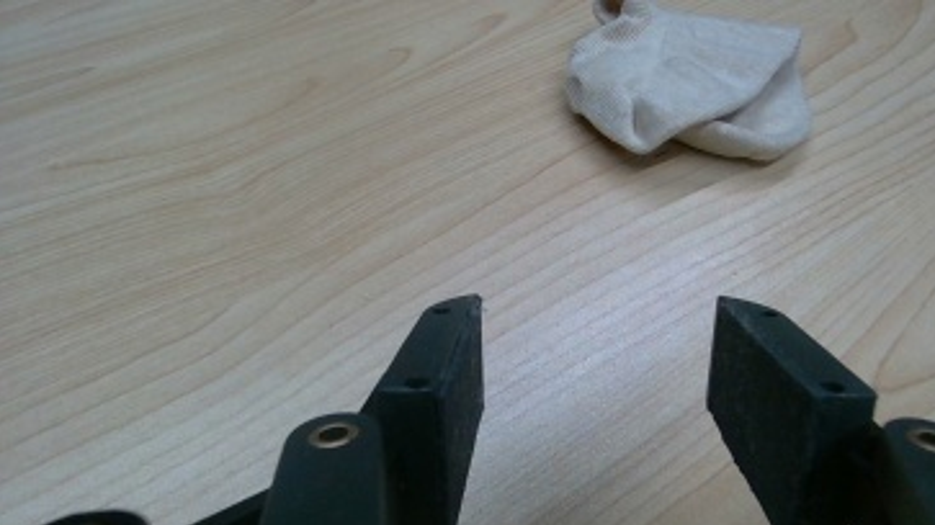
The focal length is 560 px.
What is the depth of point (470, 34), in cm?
25.1
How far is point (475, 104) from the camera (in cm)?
22.4
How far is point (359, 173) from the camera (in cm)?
20.1
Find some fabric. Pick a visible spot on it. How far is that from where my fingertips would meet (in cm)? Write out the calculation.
Where the fingertips would meet: at (591, 346), depth ≈ 11.4 cm
Fabric: at (681, 75), depth ≈ 20.1 cm
Forward = object depth - fingertip depth = 20.1 - 11.4 = 8.7 cm
Right of the fingertips ≈ 4.0 cm
Down from the fingertips ≈ -9.2 cm
Total distance = √(forward² + right² + down²) = √(8.7² + 4.0² + (-9.2)²) = 13.3 cm
